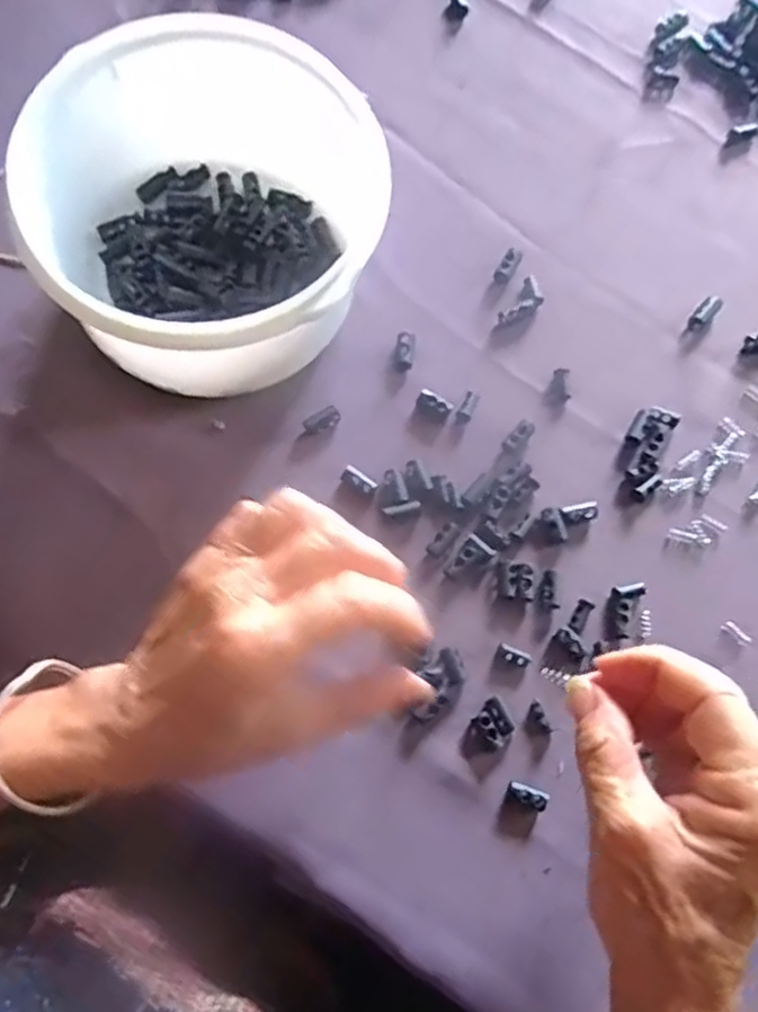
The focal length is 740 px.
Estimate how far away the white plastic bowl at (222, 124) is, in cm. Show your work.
Opposite edges: (7, 205), (390, 205)
Physical size: about 18.5 cm
Size in pixels = 390 - 7 = 383 px
Distance = focal length * physical size / size in pixels = 740 * 18.5 / 383 = 35.7 cm
